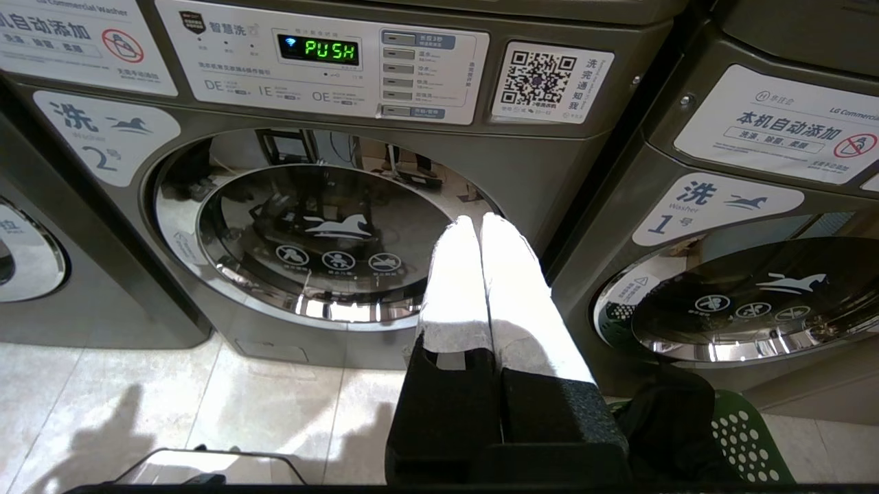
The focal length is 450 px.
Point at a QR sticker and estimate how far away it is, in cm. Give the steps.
Pixel: (538, 73)
Opposite edges: (506, 75), (567, 83)
Size in pixels = √((567 - 506)² + (83 - 75)²) = 62 px
Real size ≈ 6.1 cm
Depth = focal length × real size / size in pixels = 450 × 6.1 / 62 = 44.3 cm
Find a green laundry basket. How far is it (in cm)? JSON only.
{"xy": [739, 431], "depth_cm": 96.3}
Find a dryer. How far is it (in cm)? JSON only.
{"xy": [236, 124], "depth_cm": 47.8}
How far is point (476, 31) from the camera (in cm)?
38.5
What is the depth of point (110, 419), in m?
1.07
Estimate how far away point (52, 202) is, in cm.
65.8
